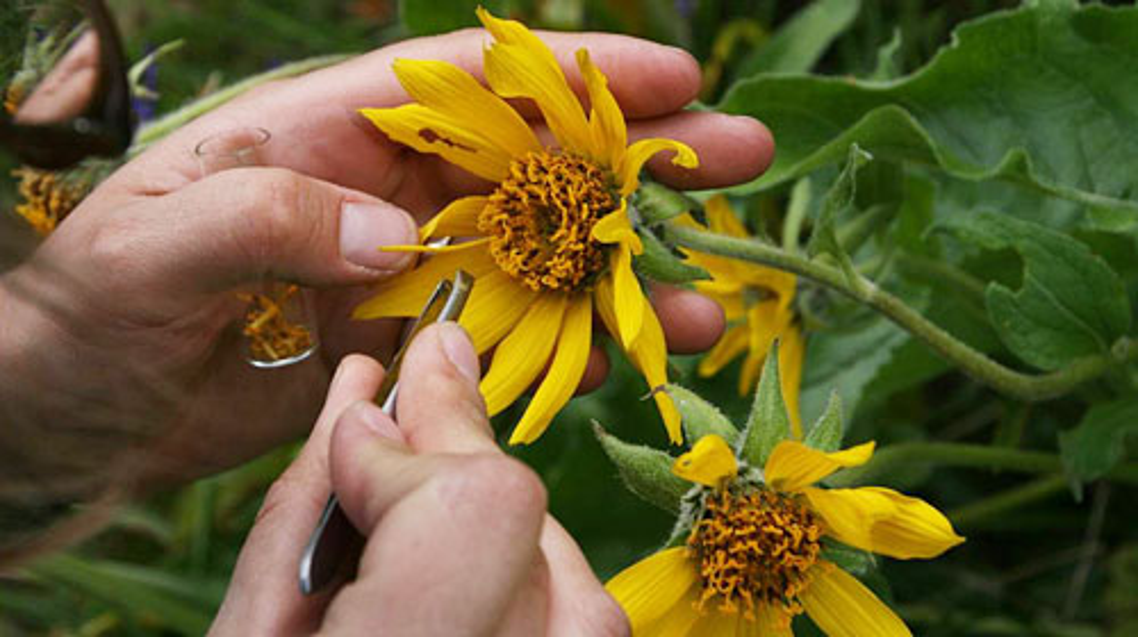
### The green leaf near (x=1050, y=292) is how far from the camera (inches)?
Roughly 21.3 inches.

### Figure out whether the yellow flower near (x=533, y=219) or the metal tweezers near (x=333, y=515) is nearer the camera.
The metal tweezers is closer.

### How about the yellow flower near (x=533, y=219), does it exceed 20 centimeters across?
No.

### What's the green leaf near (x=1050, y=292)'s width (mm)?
Looks like 33 millimeters.

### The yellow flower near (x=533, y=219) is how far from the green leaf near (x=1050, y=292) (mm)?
Straight line: 144 millimeters.

